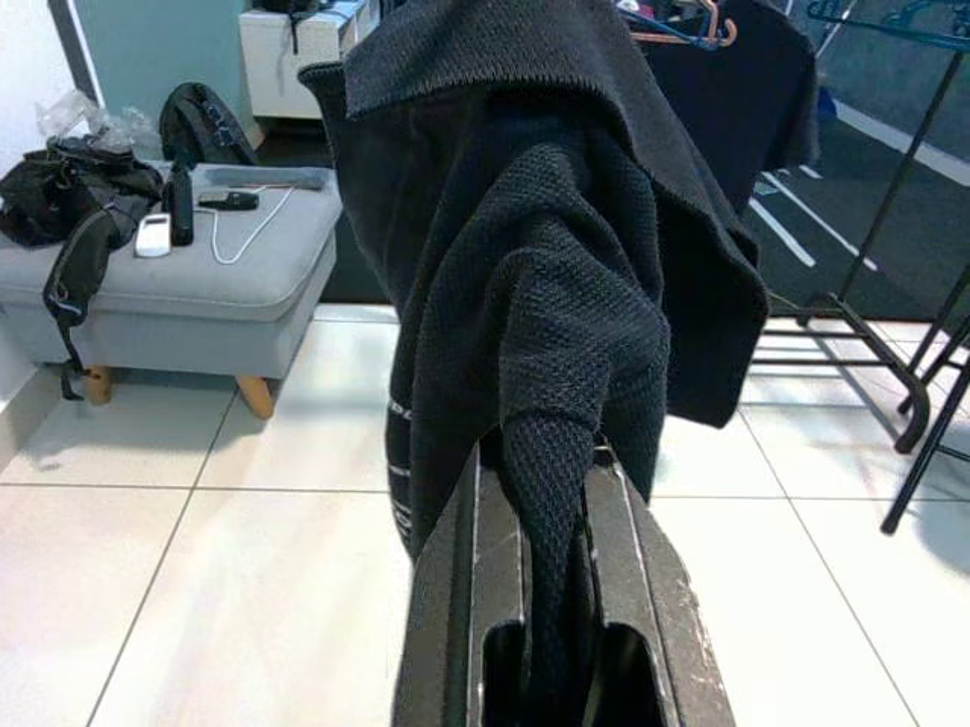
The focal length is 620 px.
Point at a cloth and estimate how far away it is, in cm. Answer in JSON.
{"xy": [550, 235], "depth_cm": 10.4}
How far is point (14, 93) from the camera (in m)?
1.004
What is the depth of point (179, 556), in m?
0.922
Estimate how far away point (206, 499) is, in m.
1.008
